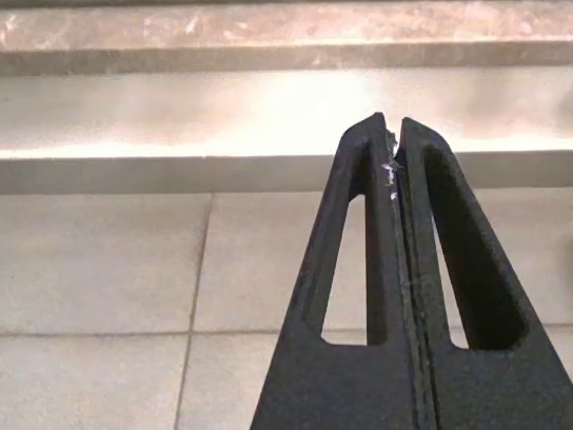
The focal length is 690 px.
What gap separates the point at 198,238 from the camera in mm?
971

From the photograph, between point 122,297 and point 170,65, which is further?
point 122,297

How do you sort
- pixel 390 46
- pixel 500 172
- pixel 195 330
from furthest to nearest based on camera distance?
pixel 500 172 > pixel 195 330 > pixel 390 46

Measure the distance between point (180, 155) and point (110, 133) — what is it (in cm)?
10.1

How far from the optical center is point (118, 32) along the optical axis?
2.788ft

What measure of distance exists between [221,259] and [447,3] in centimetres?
44.8

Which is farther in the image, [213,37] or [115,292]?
[115,292]

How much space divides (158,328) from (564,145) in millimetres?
598

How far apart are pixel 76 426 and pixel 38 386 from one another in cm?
7.6

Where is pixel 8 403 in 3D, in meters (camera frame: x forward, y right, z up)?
(0.840, -0.322, -0.218)

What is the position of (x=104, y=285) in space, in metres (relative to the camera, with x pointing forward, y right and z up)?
(0.935, -0.238, -0.090)

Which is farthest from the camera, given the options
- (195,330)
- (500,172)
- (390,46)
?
(500,172)

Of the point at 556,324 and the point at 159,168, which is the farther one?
the point at 159,168

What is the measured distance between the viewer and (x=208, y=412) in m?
0.814

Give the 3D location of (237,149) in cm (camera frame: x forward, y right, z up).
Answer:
(97.5, -6.8, 9.4)

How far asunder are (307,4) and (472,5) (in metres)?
0.208

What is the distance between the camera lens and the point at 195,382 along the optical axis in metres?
0.841

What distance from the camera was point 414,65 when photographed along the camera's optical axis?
826 millimetres

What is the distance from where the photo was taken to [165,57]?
32.93 inches

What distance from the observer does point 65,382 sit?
851mm

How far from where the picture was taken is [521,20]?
2.683 ft

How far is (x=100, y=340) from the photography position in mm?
883

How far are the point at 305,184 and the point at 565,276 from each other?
378mm
